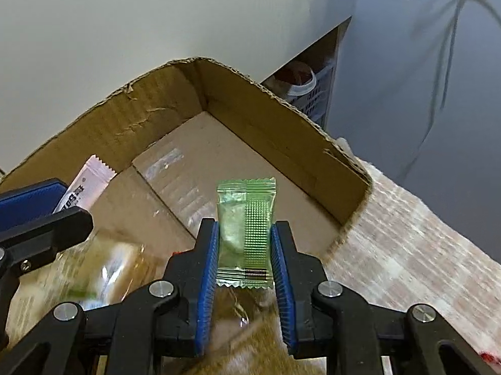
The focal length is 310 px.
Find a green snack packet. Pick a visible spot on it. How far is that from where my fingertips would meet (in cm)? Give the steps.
Where the fingertips would meet: at (243, 237), depth ≈ 12.9 cm
Green snack packet: at (246, 232), depth ≈ 12.8 cm
Ahead = object depth - fingertip depth = 12.8 - 12.9 = -0.1 cm
Right of the fingertips ≈ 0.1 cm
Down from the fingertips ≈ -0.3 cm
Total distance = √(ahead² + right² + down²) = √((-0.1)² + 0.1² + (-0.3)²) = 0.3 cm
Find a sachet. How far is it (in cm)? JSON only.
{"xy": [86, 185], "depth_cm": 13.6}
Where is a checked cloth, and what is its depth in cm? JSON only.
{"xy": [466, 276], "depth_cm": 16.6}
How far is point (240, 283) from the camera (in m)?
0.124
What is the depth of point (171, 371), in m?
0.155
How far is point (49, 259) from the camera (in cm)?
10.4
